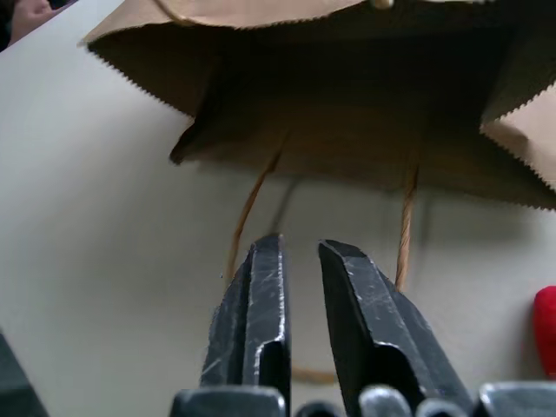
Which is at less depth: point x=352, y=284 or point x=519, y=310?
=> Point x=352, y=284.
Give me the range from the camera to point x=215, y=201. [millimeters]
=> ~190 mm.
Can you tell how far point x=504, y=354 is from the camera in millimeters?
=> ~116 mm.
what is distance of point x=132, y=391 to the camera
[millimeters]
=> ~141 mm.
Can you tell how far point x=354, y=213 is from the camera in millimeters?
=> ~162 mm.
